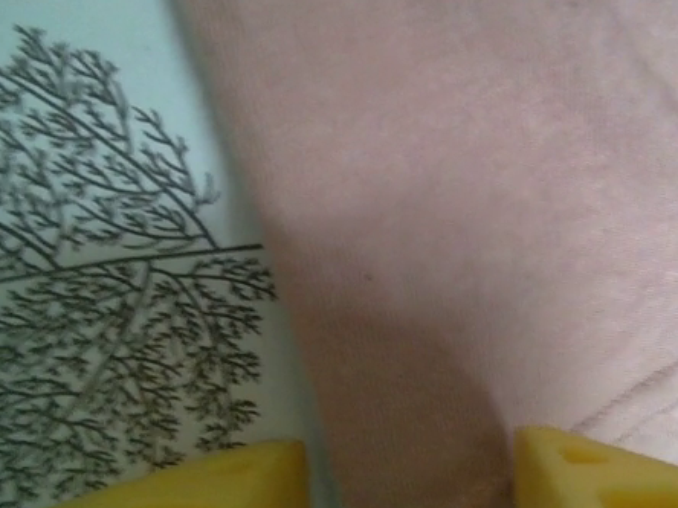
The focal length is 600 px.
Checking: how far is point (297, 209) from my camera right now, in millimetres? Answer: 85
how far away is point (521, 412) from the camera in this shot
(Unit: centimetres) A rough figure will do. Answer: 10
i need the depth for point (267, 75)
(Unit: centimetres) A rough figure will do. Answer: 8
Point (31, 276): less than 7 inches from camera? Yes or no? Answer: yes
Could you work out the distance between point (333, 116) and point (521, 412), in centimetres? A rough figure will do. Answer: 6
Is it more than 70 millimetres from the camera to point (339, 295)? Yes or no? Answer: yes
